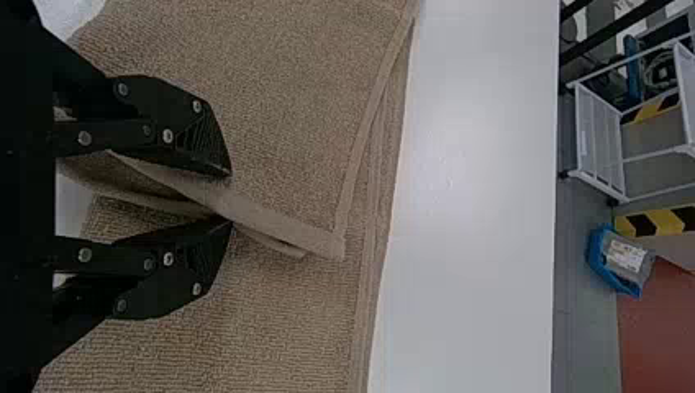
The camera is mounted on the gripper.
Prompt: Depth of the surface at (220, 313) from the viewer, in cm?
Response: 19.5

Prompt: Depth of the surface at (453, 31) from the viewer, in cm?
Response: 35.2

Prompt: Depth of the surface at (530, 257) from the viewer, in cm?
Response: 31.9

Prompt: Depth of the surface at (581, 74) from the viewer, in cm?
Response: 202.6

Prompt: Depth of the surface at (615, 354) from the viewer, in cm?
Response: 160.8

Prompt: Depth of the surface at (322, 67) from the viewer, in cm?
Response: 25.6

